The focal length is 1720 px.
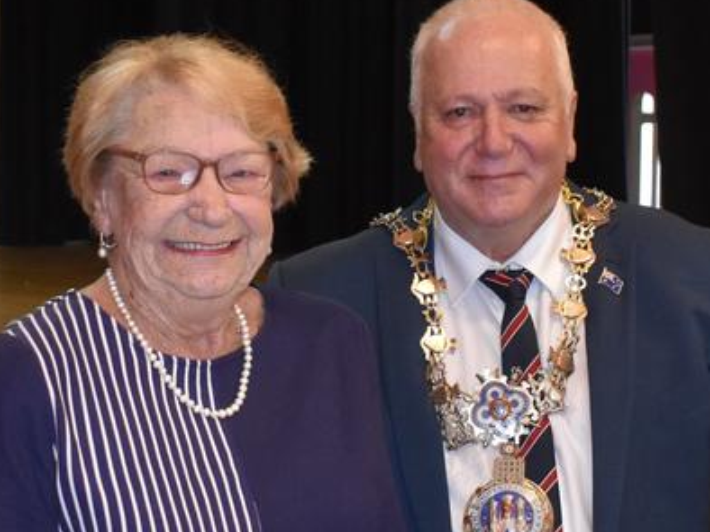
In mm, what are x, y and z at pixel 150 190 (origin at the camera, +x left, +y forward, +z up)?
(206, 1723, 76)

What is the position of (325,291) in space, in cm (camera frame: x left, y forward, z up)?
(4, 243, -4)

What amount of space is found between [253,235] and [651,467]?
777 millimetres

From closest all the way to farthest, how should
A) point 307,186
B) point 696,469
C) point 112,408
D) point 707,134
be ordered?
1. point 112,408
2. point 696,469
3. point 707,134
4. point 307,186

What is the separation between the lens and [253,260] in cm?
179

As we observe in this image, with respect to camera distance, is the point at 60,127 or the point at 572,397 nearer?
the point at 572,397

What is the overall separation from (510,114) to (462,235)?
0.19 meters

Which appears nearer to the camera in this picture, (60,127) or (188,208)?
(188,208)

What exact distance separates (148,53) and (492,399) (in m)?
0.79

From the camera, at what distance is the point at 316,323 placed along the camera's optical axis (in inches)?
74.1

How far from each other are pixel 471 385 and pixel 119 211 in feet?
2.45

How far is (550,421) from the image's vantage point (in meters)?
2.32

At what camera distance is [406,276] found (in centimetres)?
242

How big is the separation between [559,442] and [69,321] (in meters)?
0.84

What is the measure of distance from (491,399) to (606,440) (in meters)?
0.16

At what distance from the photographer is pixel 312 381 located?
1.81m

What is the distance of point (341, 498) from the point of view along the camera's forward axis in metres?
1.75

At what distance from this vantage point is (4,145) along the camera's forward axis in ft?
48.0

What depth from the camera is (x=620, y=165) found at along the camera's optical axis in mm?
10298

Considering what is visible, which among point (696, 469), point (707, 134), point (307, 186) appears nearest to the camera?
point (696, 469)

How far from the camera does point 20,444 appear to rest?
5.23 ft

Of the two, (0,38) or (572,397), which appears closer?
(572,397)

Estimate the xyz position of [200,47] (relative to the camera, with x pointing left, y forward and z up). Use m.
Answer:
(0.16, 1.76, 0.22)
